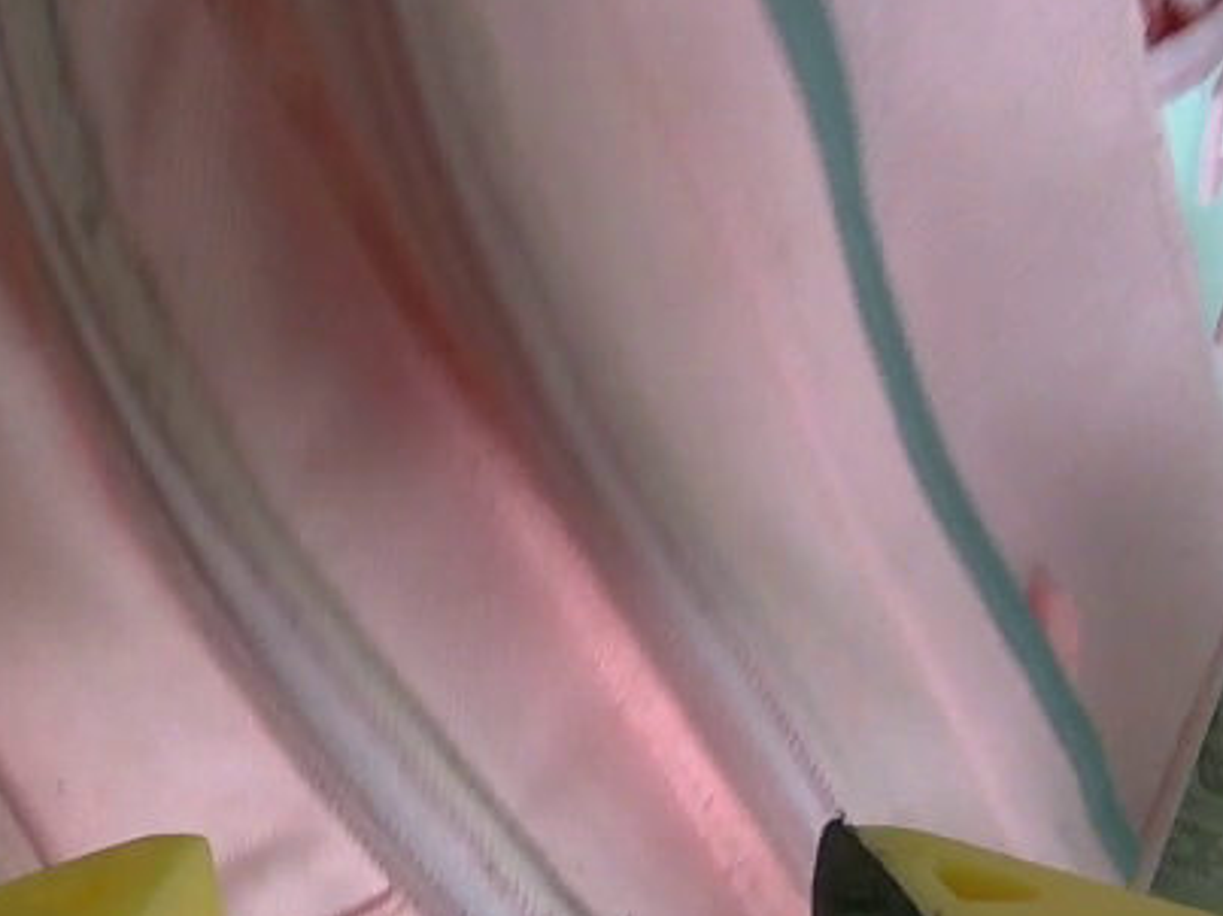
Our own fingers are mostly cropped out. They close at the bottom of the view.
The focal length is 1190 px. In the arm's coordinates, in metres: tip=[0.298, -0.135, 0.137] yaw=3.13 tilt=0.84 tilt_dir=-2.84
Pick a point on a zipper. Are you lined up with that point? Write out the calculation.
Zipper: pixel (323, 690)
Where the gripper would land if lowered straight down: (147, 684)
Gap right in the picture ≈ 0.017 m
Gap up in the picture ≈ -0.003 m
Picture right, in the arm's axes = (cos(yaw), sin(yaw)) = (cos(3.13), sin(3.13)) = (-1.000, 0.012)
Picture up, in the arm's axes = (-sin(yaw), cos(yaw)) = (-0.012, -1.000)
Move = gap right × picture right + gap up × picture up = 0.017 × (-1.000, 0.012) + (-0.003) × (-0.012, -1.000) = (-0.017, 0.003) m
Goal = tip + move = (0.298, -0.135) + (-0.017, 0.003) = (0.281, -0.132) m
Length of the move = √((-0.017)² + 0.003²) = 0.017 m
Lined up (within 0.02 m)? 0.017 < 0.02, so yes
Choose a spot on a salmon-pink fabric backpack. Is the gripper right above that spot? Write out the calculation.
Salmon-pink fabric backpack: pixel (484, 326)
Where the gripper would land if lowered straight down: (147, 684)
Gap right in the picture ≈ 0.034 m
Gap up in the picture ≈ 0.039 m
Picture right, in the arm's axes = (cos(yaw), sin(yaw)) = (cos(3.13), sin(3.13)) = (-1.000, 0.012)
Picture up, in the arm's axes = (-sin(yaw), cos(yaw)) = (-0.012, -1.000)
Move = gap right × picture right + gap up × picture up = 0.034 × (-1.000, 0.012) + 0.039 × (-0.012, -1.000) = (-0.034, -0.039) m
Goal = tip + move = (0.298, -0.135) + (-0.034, -0.039) = (0.264, -0.174) m
Length of the move = √((-0.034)² + (-0.039)²) = 0.052 m
Lined up (within 0.02 m)? 0.052 ≥ 0.02, so no
